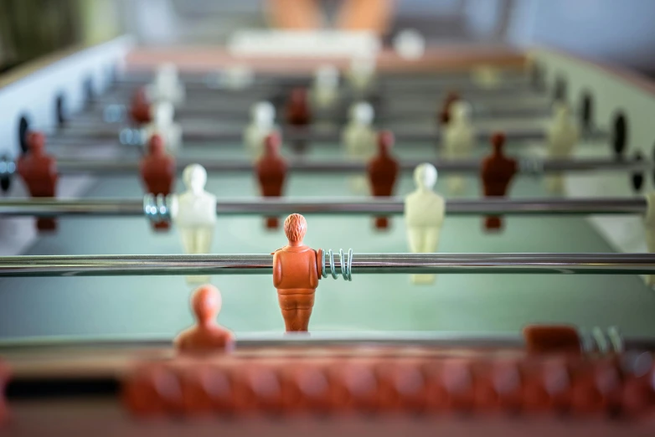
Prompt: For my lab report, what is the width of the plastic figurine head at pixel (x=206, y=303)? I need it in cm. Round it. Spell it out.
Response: Two centimetres

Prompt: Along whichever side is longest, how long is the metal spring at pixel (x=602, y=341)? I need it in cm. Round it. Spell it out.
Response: Three centimetres

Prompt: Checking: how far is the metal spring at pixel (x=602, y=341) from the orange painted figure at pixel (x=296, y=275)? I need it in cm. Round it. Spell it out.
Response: Twenty-four centimetres

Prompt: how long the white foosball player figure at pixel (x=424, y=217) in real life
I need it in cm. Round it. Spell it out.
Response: Eleven centimetres

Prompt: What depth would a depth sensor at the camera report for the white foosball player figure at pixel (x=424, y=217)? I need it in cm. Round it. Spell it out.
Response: One hundred two centimetres

